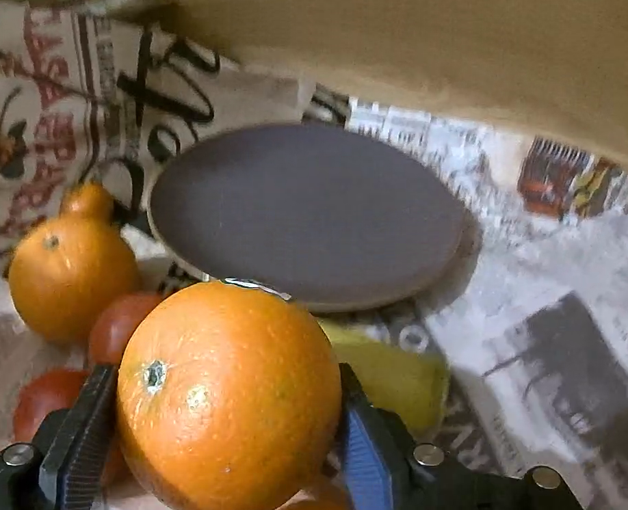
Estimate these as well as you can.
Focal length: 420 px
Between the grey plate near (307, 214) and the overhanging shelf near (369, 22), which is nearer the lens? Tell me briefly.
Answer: The grey plate, I think.
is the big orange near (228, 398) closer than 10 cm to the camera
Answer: Yes.
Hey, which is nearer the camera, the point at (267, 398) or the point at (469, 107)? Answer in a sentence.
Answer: It looks like the point at (267, 398) is nearer.
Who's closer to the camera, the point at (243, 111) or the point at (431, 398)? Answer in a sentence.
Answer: The point at (431, 398) is nearer.
